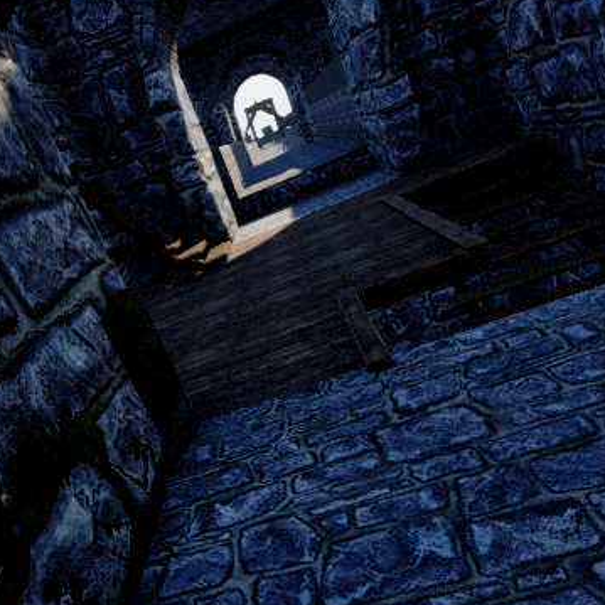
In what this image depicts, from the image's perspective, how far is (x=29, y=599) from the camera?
55.2 inches

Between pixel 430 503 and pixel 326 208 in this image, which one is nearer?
pixel 430 503

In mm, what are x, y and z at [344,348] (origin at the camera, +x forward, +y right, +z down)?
(3580, 258, 315)

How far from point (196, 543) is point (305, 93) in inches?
742

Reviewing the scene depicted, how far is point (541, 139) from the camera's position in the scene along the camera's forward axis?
24.2ft

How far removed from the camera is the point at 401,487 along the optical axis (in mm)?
2150

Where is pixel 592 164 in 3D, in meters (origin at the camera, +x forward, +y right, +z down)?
(6.79, 3.22, -1.51)

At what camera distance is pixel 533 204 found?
28.4 ft

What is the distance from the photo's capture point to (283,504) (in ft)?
7.46

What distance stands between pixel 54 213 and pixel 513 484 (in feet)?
7.62

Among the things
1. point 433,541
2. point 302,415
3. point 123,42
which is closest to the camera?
point 433,541

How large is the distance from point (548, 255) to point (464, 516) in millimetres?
7602

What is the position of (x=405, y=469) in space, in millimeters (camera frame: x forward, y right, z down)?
(2255, 416, 703)

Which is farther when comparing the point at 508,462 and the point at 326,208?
the point at 326,208

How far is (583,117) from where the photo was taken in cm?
665

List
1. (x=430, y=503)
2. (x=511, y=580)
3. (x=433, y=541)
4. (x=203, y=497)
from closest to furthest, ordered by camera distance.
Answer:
1. (x=511, y=580)
2. (x=433, y=541)
3. (x=430, y=503)
4. (x=203, y=497)

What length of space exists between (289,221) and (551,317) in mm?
6395

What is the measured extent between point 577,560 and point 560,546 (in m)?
0.06

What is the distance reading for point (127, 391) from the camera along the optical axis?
2620mm

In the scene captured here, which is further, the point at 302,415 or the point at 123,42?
the point at 123,42

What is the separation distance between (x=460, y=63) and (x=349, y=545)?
8178mm

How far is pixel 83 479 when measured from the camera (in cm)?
192

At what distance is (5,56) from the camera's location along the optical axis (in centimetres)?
269
